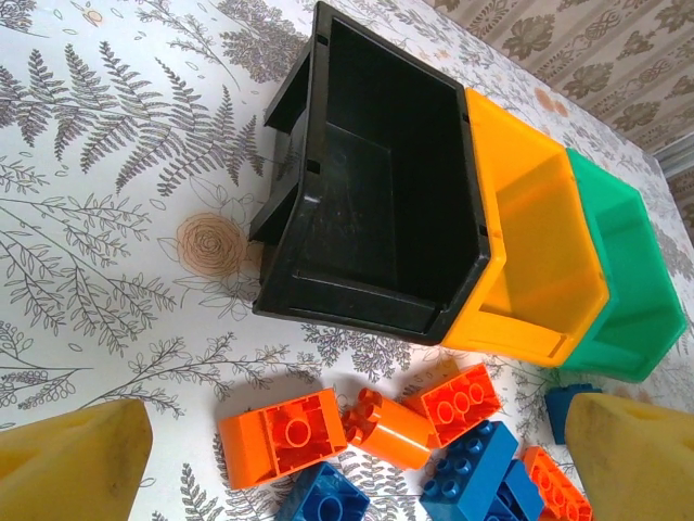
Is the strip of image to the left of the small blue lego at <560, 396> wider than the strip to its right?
yes

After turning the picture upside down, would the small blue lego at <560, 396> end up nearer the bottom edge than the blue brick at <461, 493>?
yes

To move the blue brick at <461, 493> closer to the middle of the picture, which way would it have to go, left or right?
left

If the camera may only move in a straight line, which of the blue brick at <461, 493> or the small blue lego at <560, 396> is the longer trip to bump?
the small blue lego

